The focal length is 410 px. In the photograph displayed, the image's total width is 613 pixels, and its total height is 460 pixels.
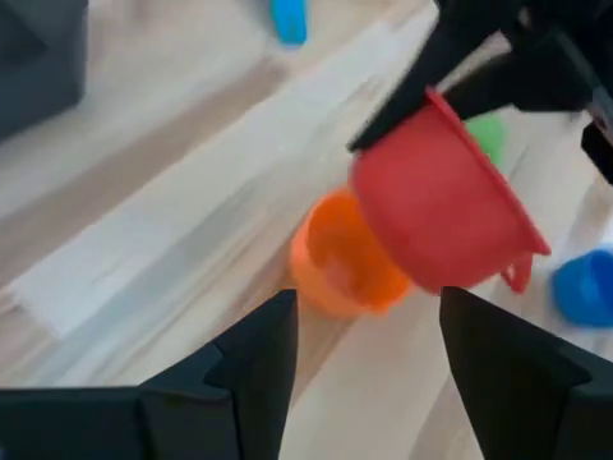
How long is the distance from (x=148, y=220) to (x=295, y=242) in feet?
0.324

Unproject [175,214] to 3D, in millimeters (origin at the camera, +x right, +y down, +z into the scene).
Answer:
(-89, -11, 289)

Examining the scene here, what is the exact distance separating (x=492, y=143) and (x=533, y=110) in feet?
0.947

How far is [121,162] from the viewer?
0.947 feet

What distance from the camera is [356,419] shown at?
0.282 meters

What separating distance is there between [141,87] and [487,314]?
30.8 cm

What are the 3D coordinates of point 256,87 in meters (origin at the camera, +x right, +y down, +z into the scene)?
(-0.043, -0.122, 0.358)

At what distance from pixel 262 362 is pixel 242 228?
0.783 feet

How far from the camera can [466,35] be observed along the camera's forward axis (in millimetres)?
159

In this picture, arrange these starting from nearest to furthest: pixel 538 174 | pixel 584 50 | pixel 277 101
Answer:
1. pixel 584 50
2. pixel 277 101
3. pixel 538 174

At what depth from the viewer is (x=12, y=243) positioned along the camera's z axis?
24.5 cm

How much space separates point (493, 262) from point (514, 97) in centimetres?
6.8

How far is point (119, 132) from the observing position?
0.972ft

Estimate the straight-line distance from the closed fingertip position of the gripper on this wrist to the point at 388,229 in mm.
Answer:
72

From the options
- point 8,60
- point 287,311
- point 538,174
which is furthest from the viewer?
point 538,174

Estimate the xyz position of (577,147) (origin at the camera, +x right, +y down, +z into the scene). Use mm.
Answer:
(347, -106, 507)

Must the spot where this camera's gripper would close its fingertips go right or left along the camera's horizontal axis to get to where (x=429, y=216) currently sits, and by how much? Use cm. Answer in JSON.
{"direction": "right", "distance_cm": 3.4}

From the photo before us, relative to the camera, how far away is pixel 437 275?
0.175 meters

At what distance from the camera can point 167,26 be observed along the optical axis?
34.4cm

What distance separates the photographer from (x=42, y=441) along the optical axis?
0.038 metres

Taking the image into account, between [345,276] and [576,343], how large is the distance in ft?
0.838

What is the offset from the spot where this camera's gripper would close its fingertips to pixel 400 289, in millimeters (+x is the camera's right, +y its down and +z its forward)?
(49, 21, 173)

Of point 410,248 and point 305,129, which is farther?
point 305,129

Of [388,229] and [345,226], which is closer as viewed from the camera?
[388,229]

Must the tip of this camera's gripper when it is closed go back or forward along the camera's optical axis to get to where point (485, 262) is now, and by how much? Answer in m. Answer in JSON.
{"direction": "forward", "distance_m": 0.059}

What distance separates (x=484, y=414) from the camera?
0.080 m

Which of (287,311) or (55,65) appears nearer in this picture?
(287,311)
